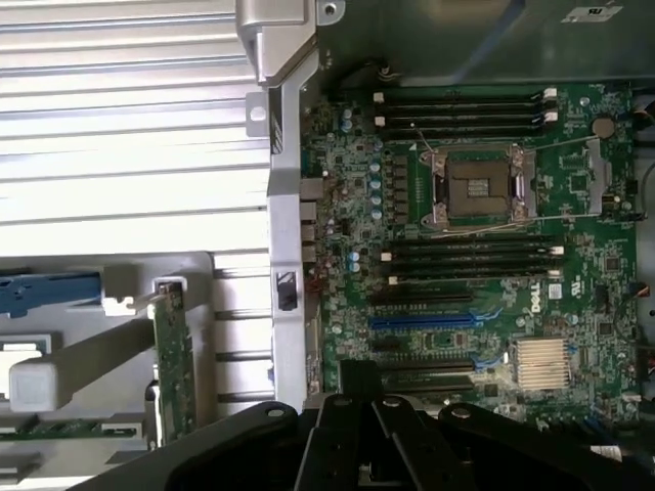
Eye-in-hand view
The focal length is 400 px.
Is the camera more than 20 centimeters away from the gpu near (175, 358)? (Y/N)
Y
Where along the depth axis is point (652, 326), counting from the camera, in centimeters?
It's about 37.0 centimeters away.
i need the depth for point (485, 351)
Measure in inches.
Estimated at 14.1 inches.
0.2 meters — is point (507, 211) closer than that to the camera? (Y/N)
N
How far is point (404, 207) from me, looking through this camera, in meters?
Looks like 0.349 meters.
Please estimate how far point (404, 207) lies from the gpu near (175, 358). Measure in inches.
Roughly 8.9 inches.
